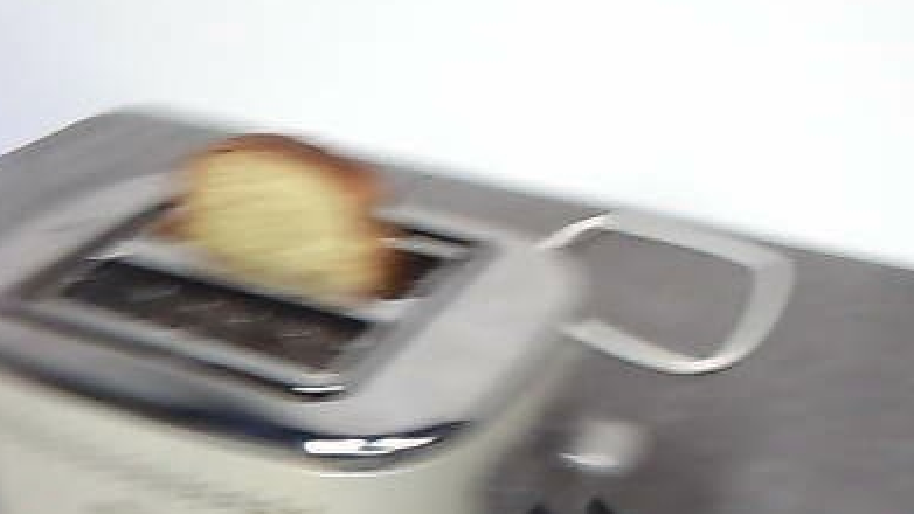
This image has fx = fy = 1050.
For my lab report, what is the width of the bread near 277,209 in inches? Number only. 2.4
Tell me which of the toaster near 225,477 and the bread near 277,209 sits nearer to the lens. toaster
